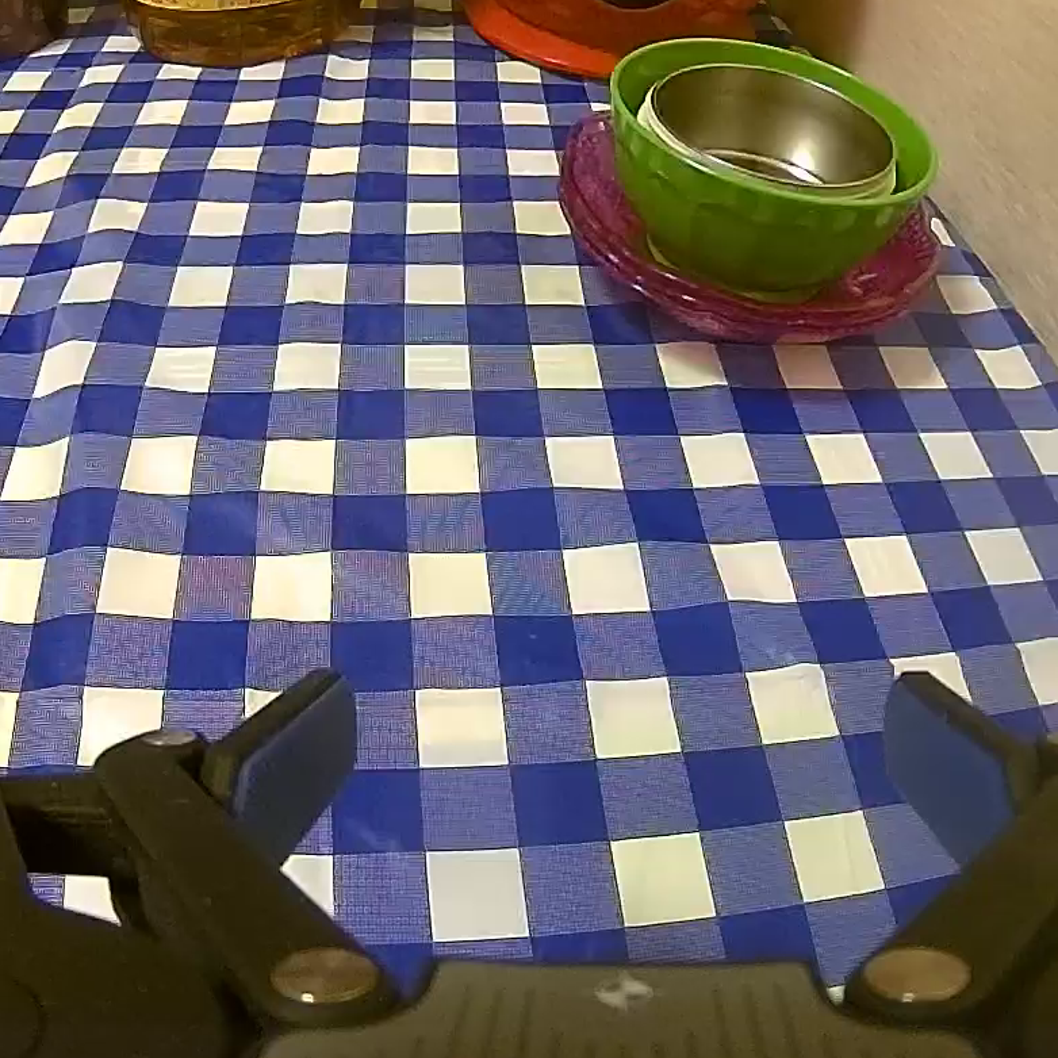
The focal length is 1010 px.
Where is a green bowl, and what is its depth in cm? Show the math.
Location: (748, 234)
Edge pixels: (614, 113), (902, 223)
Apparent span = √((902 − 614)² + (223 − 113)²) = 308 px
Actual span ≈ 12.7 cm
Depth = focal length × actual span ÷ apparent span = 1010 × 12.7 ÷ 308 = 41.6 cm
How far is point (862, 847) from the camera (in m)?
0.295
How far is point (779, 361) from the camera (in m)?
0.456
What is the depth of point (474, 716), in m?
0.311
